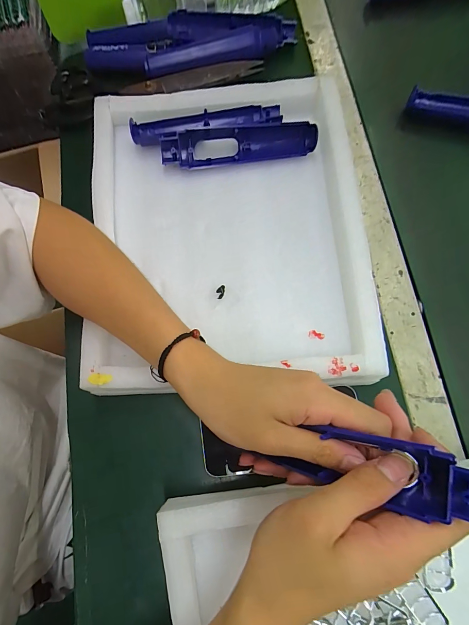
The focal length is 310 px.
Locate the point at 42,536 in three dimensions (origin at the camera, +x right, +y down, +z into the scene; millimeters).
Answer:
(-263, 306, 344)

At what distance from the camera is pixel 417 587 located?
228 mm

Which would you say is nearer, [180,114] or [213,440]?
[213,440]

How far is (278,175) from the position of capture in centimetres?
38.8

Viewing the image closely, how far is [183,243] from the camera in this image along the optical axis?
36.0cm

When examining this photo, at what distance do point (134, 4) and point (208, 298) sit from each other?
1.396 ft

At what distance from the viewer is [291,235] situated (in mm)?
363

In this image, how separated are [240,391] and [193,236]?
8.55 inches

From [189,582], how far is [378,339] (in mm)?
267

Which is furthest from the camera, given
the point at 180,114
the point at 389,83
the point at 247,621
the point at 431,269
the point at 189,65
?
the point at 389,83

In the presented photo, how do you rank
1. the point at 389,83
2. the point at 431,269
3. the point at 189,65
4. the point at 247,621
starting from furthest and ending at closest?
the point at 389,83
the point at 431,269
the point at 189,65
the point at 247,621

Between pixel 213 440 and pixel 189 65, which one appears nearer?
pixel 213 440

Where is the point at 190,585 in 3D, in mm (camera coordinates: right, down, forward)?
(-36, 227, 215)

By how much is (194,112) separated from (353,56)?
1.088 feet

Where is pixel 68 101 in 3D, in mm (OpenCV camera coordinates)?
(-233, -280, 452)

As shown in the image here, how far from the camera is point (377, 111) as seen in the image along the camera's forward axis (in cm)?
66.4

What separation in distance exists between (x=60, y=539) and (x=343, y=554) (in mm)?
432

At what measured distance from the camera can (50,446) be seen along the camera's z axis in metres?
0.387

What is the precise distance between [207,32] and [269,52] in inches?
3.32

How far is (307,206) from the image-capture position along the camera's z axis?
1.214 feet

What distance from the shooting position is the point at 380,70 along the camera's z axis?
61.1cm

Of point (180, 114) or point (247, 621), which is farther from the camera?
point (180, 114)

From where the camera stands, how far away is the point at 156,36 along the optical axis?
0.468 meters
